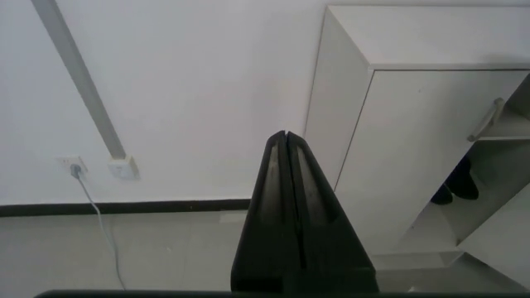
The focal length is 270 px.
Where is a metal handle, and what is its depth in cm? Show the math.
Position in the image: (490, 119)
Endpoints: (473, 141), (503, 100)
Span in pixels = √((503 − 473)² + (141 − 100)²) = 51 px
Actual span ≈ 7.5 cm
Distance from the camera = focal length × actual span / span in pixels = 270 × 7.5 / 51 = 39.7 cm
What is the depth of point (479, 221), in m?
0.692
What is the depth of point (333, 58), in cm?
48.1
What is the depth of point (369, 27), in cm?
43.0
